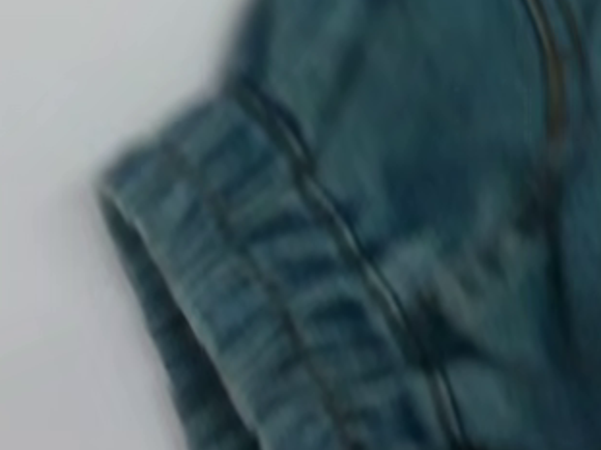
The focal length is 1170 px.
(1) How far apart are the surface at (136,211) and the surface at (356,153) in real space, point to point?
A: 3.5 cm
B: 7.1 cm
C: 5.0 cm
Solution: C
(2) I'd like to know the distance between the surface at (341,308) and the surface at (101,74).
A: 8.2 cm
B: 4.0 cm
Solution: A
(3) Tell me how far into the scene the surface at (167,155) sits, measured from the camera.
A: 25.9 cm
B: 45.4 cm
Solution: A
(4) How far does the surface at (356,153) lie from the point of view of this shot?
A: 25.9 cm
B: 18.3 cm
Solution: A
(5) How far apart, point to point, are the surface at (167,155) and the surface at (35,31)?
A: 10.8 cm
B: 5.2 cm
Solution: B
